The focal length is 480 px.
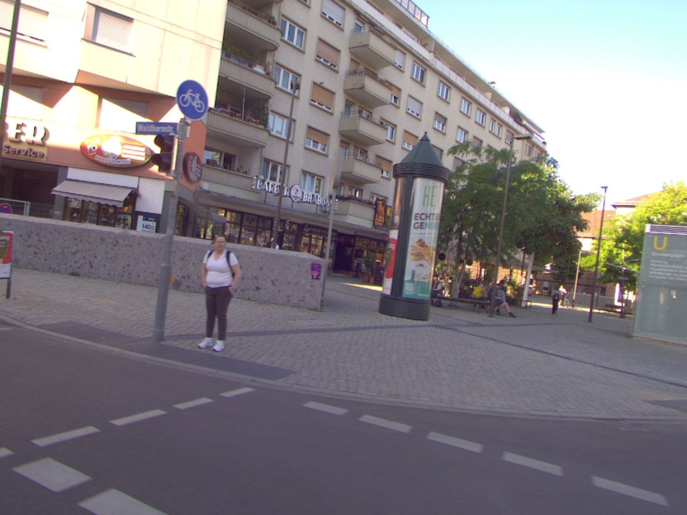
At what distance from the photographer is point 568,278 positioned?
82207 mm

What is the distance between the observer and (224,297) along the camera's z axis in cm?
709

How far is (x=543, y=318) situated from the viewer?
27.2 m

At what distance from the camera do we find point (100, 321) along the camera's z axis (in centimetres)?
868

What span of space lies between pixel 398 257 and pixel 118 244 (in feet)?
25.9

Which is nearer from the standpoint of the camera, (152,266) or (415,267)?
(152,266)

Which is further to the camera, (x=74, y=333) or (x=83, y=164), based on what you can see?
(x=83, y=164)

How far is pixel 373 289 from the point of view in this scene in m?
28.7

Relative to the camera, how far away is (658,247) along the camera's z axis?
19735 millimetres

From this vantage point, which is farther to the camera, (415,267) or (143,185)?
(143,185)

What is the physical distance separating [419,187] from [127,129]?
511 inches

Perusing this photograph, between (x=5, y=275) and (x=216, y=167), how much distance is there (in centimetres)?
1713

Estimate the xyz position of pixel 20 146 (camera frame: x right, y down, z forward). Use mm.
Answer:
(-13536, -4482, 18980)

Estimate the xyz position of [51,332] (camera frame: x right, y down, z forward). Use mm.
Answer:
(-4826, 1192, 7510)

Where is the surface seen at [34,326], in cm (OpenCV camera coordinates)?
(-525, 112, 767)

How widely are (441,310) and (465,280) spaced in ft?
26.7

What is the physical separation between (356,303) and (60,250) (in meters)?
10.3

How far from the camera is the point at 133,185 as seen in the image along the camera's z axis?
1951 cm

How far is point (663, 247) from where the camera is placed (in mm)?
19646

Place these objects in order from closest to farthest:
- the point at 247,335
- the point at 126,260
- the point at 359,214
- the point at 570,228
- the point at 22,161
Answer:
the point at 247,335 < the point at 126,260 < the point at 22,161 < the point at 570,228 < the point at 359,214

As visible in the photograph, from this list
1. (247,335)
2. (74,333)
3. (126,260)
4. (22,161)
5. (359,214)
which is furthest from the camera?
(359,214)

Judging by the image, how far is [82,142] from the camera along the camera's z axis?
19255mm

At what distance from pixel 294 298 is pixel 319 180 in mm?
19878
